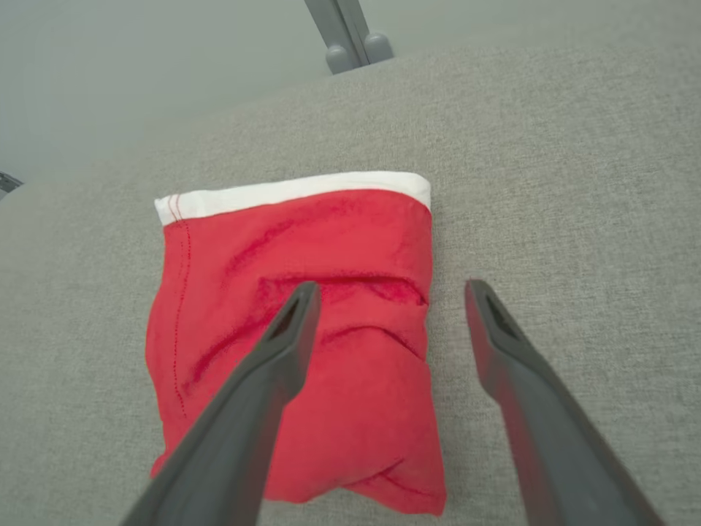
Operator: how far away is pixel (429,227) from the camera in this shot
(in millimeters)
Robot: Approx. 184 mm.
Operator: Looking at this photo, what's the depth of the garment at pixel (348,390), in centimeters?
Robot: Approx. 14.9 cm.
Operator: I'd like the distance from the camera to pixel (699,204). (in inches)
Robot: Approx. 6.2 in.
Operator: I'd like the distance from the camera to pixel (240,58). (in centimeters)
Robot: Approx. 62.4 cm.
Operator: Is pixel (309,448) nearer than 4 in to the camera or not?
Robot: No.
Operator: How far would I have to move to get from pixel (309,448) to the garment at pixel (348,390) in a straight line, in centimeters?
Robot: Approx. 2.7 cm.
